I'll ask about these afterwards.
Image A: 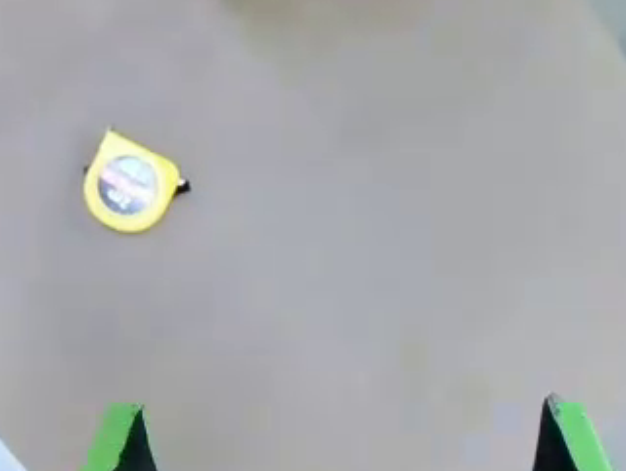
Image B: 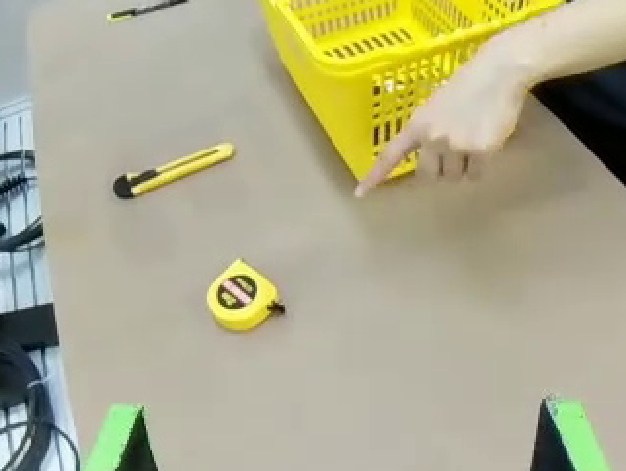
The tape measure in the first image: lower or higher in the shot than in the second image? Higher
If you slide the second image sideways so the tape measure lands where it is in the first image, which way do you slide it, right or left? Left
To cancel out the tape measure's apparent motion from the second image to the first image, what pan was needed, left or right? Left
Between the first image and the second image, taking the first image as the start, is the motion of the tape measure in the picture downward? Yes
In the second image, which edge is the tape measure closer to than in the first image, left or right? Right
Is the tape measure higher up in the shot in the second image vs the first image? No
